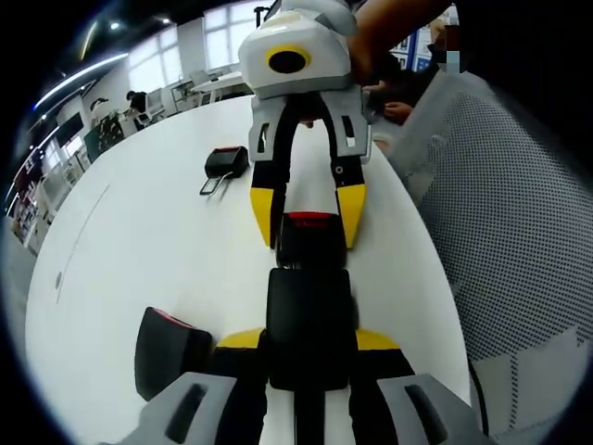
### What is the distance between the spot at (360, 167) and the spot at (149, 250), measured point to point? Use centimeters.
roughly 21.8 cm

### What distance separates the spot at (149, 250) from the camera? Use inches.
roughly 6.3 in

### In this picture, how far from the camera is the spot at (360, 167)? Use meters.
roughly 0.132 m

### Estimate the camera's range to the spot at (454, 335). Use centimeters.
roughly 11.2 cm

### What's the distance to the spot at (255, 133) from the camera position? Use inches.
roughly 5.7 in

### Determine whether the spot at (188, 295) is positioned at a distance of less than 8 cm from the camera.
no

